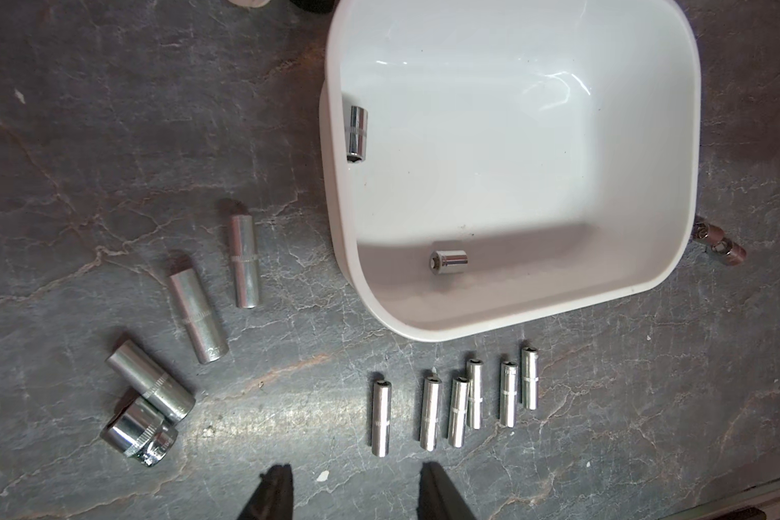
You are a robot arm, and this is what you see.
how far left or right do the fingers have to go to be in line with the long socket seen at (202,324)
left 81 mm
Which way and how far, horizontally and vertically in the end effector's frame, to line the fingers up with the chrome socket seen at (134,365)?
left 113 mm, down 26 mm
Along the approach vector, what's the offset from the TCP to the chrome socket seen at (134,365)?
approx. 78 mm
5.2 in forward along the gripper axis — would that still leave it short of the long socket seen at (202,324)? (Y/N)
N
